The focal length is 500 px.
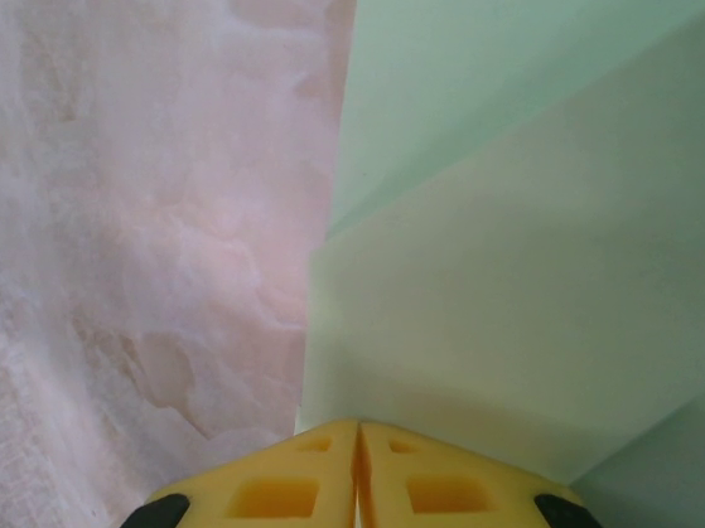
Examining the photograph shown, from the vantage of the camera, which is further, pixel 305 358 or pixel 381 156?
pixel 305 358

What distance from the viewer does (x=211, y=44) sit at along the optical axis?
9.0cm

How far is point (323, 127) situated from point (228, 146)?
0.082 ft

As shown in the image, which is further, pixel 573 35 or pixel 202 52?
pixel 202 52

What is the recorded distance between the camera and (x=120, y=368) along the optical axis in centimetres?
15.7

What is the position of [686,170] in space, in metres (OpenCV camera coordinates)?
(0.034, -0.009, 0.048)

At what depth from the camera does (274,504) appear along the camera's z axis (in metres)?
0.07

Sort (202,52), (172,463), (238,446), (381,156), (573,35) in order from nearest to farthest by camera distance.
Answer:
1. (573,35)
2. (381,156)
3. (202,52)
4. (238,446)
5. (172,463)

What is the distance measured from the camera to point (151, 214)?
12.0cm

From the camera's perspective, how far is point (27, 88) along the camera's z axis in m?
0.15

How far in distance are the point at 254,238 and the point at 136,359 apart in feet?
0.24

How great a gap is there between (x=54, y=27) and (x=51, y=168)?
0.04m

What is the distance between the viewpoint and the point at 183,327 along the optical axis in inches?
4.89

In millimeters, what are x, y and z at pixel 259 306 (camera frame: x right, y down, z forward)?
(-19, 9, 102)

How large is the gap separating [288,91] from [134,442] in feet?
0.45

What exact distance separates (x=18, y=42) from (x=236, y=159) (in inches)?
4.01

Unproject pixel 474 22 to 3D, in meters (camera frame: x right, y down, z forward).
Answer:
(0.015, -0.029, 0.058)

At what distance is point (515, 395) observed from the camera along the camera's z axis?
66mm

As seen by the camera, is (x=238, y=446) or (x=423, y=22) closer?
(x=423, y=22)

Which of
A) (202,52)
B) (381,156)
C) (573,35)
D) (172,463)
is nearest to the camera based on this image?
(573,35)

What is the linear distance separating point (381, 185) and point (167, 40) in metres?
0.06

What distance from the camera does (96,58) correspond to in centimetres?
11.8

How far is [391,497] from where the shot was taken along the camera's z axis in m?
0.06
